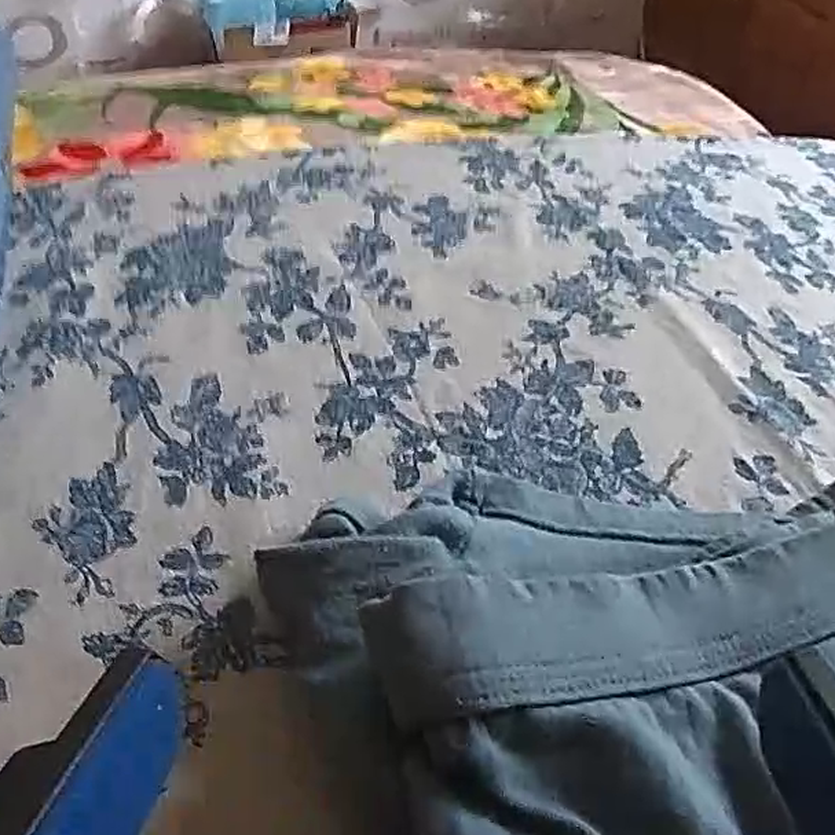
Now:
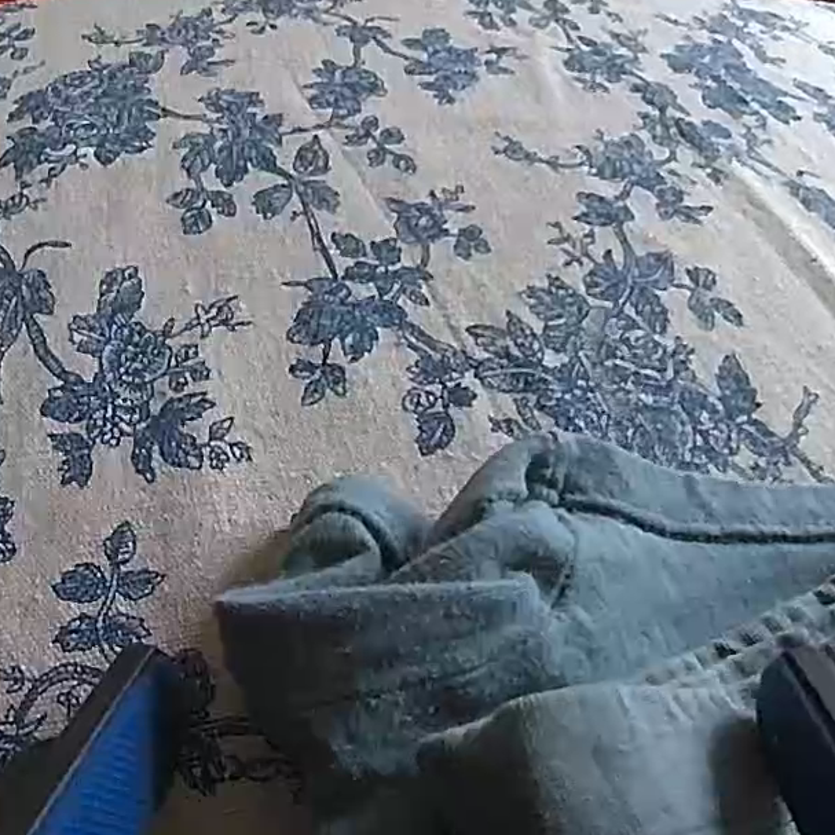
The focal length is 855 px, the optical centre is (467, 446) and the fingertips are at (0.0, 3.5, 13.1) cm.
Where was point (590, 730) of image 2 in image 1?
[442, 599]
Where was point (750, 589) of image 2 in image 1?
[610, 563]
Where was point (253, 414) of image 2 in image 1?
[290, 466]
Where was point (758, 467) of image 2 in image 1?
[633, 501]
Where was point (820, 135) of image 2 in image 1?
[746, 259]
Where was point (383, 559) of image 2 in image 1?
[359, 541]
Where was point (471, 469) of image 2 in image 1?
[421, 493]
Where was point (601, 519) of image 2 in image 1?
[505, 521]
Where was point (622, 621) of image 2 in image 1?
[503, 568]
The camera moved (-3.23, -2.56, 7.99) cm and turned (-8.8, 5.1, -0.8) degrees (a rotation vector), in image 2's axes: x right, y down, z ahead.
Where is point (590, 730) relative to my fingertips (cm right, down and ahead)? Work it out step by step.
Same point in image 1: (442, 599)
Lens distortion: small
With the camera's turn undone = (442, 599) rotated by (8.8, -5.1, 0.8) degrees = (365, 466)
Disparity in y = 466 - 730 = -264 px
Pixels from centre = 466 - 446 = 20 px
Depth = (focal length · move down - pixels from centre · move ahead) / disparity = (855 · (-2.56) - 20 · 7.99) / (-264) = (-2188.8 - 159.8) / (-264) = -2348.6 / (-264) = 8.9 cm
Right of the camera = (x - centre x) · depth / focal length = (590 - 467) · 8.9 / 855 = 1.3 cm
Down from the camera = (y - centre y) · depth / focal length = (730 - 446) · 8.9 / 855 = 3.0 cm
Offset = (right, down, depth) - fingertips = (1.3, 3.0, 8.9) - (0.0, 3.5, 13.1) = (1.3, -0.5, -4.2) cm
Would the fingertips close on that exact spot? maybe
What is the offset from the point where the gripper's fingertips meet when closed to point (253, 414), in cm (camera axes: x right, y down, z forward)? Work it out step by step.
Same point in image 1: (290, 466)
Lens distortion: small
With the camera's turn undone = (290, 466) rotated by (8.8, -5.1, 0.8) degrees = (208, 330)
Disparity in y = 330 - 414 = -84 px
Pixels from centre = 330 - 446 = -116 px
Depth = (focal length · move down - pixels from centre · move ahead) / disparity = (855 · (-2.56) - (-116) · 7.99) / (-84) = (-2188.8 - (-926.84)) / (-84) = -1261.96 / (-84) = 15.0 cm
Right of the camera = (x - centre x) · depth / focal length = (253 - 467) · 15.0 / 855 = -3.8 cm
Down from the camera = (y - centre y) · depth / focal length = (414 - 446) · 15.0 / 855 = -0.6 cm
Offset = (right, down, depth) - fingertips = (-3.8, -0.6, 15.0) - (0.0, 3.5, 13.1) = (-3.8, -4.1, 1.9) cm
Would the fingertips close on that exact spot? no
